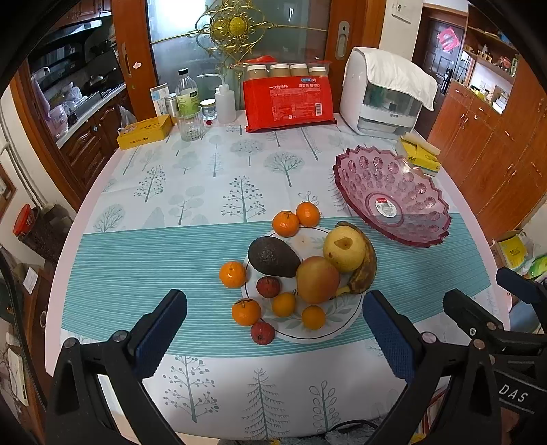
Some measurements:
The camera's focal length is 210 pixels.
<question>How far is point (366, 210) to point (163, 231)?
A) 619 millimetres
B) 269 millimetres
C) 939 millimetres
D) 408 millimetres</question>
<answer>D)</answer>
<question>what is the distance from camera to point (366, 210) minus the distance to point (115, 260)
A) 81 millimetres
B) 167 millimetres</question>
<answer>A)</answer>
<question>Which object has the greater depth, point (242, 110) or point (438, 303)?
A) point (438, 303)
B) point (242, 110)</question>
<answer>B)</answer>
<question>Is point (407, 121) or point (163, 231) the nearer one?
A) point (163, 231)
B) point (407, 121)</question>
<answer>A)</answer>
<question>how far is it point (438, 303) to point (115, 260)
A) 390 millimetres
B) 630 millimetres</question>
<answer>B)</answer>
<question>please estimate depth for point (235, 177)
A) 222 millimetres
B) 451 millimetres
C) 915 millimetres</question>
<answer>B)</answer>
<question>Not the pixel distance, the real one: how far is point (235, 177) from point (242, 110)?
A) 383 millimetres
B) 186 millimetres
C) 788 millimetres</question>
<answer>A)</answer>
